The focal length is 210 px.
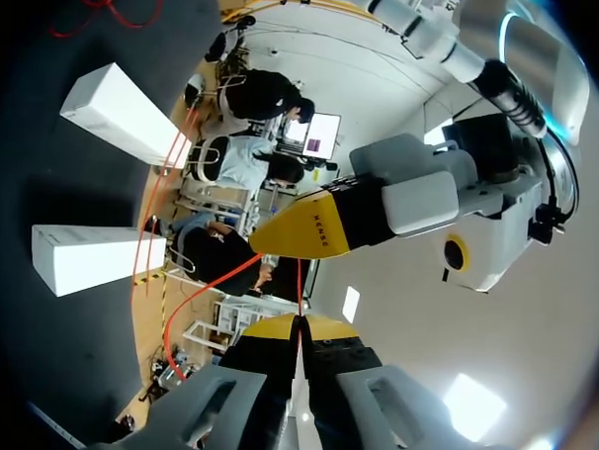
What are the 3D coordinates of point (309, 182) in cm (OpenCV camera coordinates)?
(31.0, -127.3, 616.0)

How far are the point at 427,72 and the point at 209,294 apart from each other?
4.91 m

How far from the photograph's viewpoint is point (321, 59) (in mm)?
2065

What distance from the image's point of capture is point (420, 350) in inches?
59.39

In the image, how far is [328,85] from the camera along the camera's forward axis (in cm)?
260.0

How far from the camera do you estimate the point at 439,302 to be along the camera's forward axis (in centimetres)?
152.9

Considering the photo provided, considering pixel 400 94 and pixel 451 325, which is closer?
pixel 451 325

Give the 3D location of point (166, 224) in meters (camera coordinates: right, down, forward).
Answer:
(-1.120, -0.008, 1.502)

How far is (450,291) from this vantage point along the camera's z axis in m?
1.43

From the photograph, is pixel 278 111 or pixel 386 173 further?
pixel 278 111

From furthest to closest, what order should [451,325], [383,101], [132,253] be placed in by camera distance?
[383,101] > [451,325] > [132,253]

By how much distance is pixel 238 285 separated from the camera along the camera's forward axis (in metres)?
1.34

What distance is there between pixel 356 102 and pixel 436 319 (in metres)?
3.21

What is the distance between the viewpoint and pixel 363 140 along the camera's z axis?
13.627ft

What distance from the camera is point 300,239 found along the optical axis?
95 millimetres

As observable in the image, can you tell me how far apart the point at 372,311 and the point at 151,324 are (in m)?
2.86

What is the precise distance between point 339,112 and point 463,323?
357.4cm

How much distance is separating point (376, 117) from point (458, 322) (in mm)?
3305

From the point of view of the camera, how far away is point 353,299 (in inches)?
139.60

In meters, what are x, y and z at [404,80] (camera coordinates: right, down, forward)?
(1.393, -1.915, 2.011)

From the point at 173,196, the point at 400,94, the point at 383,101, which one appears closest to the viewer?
the point at 173,196

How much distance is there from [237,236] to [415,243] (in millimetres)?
1973
